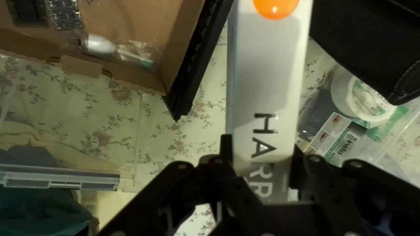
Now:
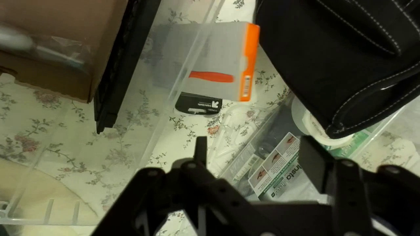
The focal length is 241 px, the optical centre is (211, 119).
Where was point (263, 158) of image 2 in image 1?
[308, 140]
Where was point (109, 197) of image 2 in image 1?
hidden
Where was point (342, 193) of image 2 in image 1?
on the gripper
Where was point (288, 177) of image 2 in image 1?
[340, 152]
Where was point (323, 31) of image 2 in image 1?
[372, 13]
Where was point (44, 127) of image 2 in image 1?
[118, 122]
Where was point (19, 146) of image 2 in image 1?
[96, 141]
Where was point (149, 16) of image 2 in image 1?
[225, 13]
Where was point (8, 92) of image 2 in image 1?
[91, 93]
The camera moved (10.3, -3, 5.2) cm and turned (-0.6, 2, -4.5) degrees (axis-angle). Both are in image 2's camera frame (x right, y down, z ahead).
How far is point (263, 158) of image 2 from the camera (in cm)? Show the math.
In image 1: (308, 140)
Lens distortion: small
With the camera's turn undone = (308, 140) rotated by (0.6, -2, 4.5) degrees = (296, 144)
Parallax in x = 296 - 263 = 33 px
Pixels from centre = 296 - 211 = 85 px
Depth = (focal length * move right - pixels from centre * move ahead) / parallax = (241 * 10.3 - 85 * 5.2) / 33 = (2482.3 - 442) / 33 = 2040.3 / 33 = 61.8 cm
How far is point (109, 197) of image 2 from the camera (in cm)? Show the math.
In image 1: hidden, so can't triangulate
Depth by eye ≈ 61.5 cm
